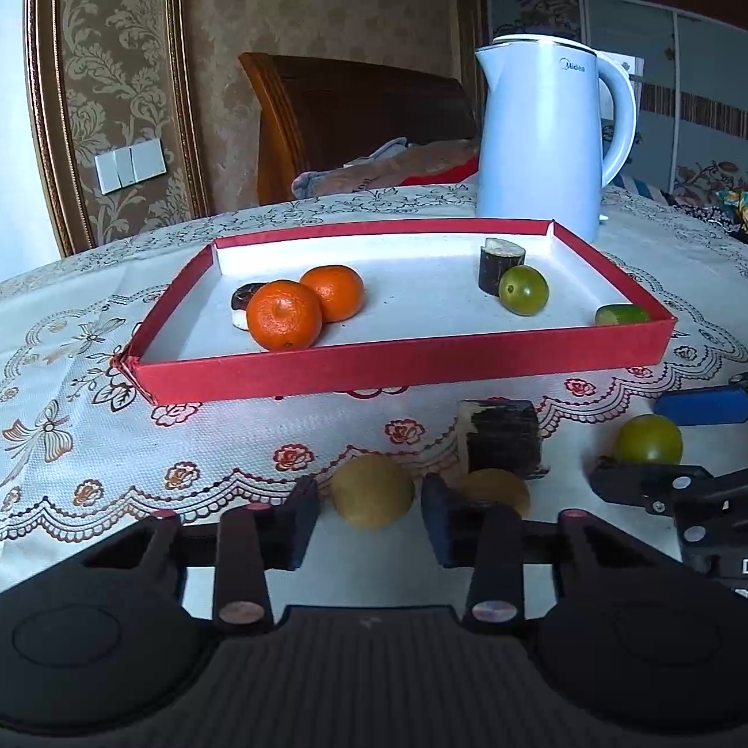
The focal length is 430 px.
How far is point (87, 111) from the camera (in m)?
0.611
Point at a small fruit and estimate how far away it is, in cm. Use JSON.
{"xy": [282, 312], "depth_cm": 23.6}
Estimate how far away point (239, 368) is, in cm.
20.5
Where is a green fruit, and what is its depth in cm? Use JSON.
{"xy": [522, 286], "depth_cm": 26.5}
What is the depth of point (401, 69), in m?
1.588
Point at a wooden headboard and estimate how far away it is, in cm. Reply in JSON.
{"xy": [327, 113], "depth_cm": 118.2}
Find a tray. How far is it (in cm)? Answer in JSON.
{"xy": [426, 325], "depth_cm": 27.6}
